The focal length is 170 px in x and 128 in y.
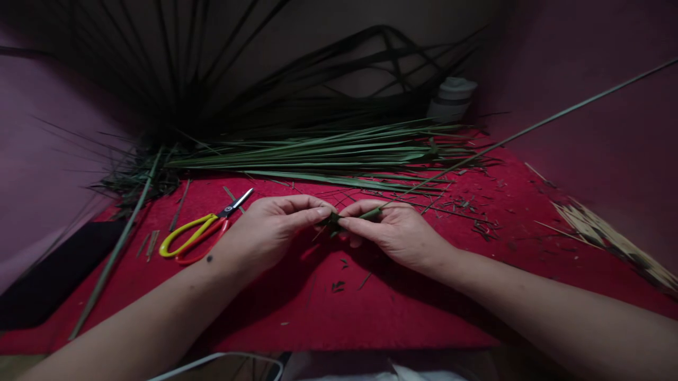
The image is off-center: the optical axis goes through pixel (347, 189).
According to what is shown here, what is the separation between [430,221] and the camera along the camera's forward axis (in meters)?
0.23

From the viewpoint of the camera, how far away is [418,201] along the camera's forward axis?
25.6 centimetres

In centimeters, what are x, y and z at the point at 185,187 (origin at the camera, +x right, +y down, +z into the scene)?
(-33.0, -0.6, 34.2)

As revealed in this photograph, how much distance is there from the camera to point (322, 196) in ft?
0.94

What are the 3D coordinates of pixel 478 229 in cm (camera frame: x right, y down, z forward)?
(16.9, 6.8, 21.8)

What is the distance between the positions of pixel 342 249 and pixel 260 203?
129mm

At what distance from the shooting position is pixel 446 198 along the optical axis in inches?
10.06

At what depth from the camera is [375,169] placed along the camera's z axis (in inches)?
12.07

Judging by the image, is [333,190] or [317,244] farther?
[333,190]

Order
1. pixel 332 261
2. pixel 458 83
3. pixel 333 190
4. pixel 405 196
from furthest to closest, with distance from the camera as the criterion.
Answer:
pixel 458 83 > pixel 333 190 > pixel 405 196 > pixel 332 261

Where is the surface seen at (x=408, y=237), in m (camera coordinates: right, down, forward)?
(0.052, 0.054, 0.144)

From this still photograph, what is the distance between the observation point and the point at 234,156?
1.146 ft

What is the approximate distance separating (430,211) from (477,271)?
0.12 metres

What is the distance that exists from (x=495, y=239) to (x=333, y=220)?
0.666ft

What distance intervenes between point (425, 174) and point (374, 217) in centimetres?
18.0

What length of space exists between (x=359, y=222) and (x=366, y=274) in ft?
0.30

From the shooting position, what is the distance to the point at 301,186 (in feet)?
1.01

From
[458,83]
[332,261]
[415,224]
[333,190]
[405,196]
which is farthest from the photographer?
[458,83]

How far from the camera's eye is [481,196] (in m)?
0.25

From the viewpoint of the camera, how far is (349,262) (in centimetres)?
20.5

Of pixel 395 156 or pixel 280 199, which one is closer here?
pixel 280 199

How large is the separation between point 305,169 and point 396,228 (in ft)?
0.76
